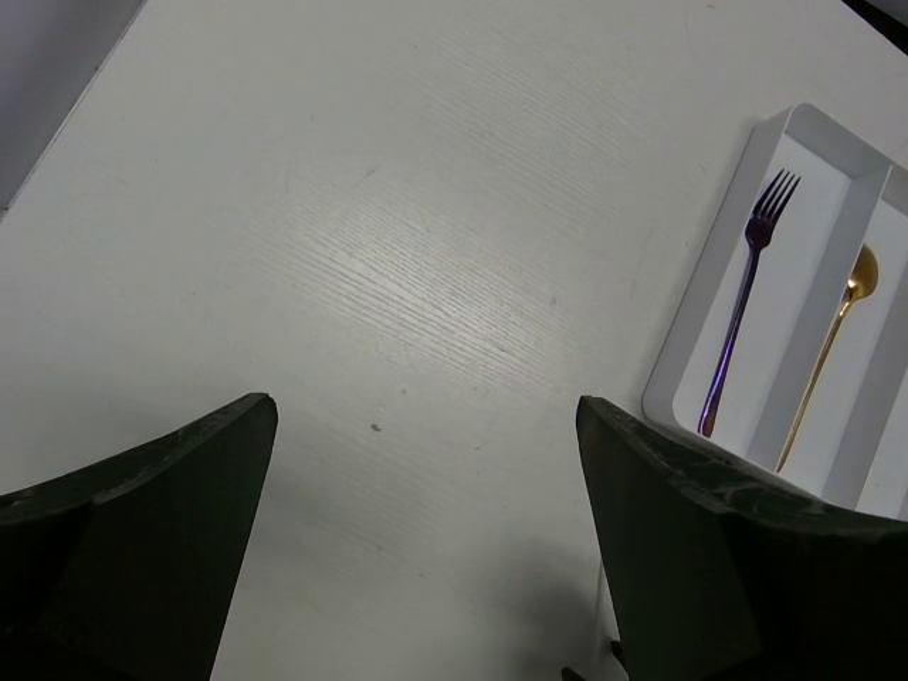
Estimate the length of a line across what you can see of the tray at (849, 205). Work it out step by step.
Actual size ≈ 26.6 cm
Edges: (769, 470), (895, 164)
Apparent size = sqrt((895 - 769)^2 + (470 - 164)^2) = 331 px
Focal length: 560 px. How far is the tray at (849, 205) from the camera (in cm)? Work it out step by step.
Distance from the camera = focal length * actual size / apparent size = 560 * 26.6 / 331 = 45.0 cm
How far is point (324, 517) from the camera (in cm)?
35.9
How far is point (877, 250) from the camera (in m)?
0.467
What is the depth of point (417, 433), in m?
0.375
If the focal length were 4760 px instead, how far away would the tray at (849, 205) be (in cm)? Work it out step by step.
Distance from the camera = focal length * actual size / apparent size = 4760 * 26.6 / 331 = 382.5 cm
